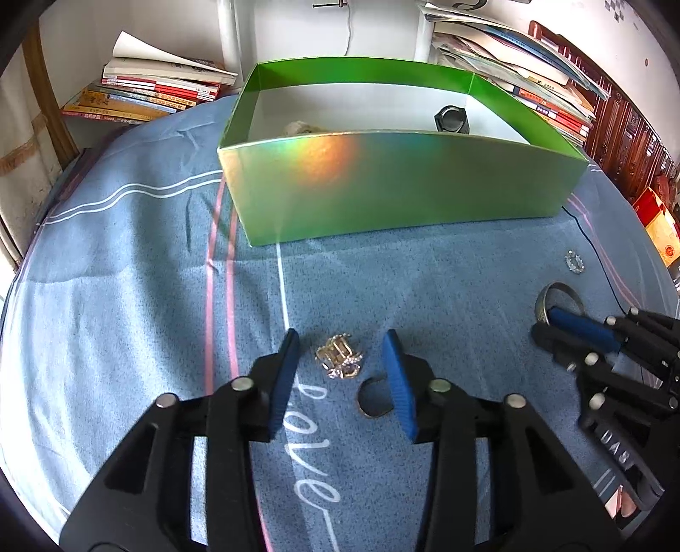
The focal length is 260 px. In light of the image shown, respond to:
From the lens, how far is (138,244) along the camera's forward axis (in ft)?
0.503

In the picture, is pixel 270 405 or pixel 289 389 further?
pixel 289 389

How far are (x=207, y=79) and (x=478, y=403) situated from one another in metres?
0.454

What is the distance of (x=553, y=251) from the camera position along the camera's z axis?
6.57 inches

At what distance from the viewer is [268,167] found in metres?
0.112

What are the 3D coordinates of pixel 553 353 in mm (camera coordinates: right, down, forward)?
(136, 53, 118)

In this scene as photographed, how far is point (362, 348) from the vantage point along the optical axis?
12.8cm

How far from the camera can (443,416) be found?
63 millimetres

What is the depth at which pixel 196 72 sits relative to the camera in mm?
258

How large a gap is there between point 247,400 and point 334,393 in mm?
54

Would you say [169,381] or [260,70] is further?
[260,70]

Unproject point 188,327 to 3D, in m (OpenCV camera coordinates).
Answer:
(-0.086, 0.033, 0.129)

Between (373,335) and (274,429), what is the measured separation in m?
0.076

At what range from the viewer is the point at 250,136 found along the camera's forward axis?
0.561 feet

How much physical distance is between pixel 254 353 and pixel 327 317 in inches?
1.70

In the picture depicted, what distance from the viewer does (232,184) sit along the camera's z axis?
116mm

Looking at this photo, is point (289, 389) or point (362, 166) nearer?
point (289, 389)
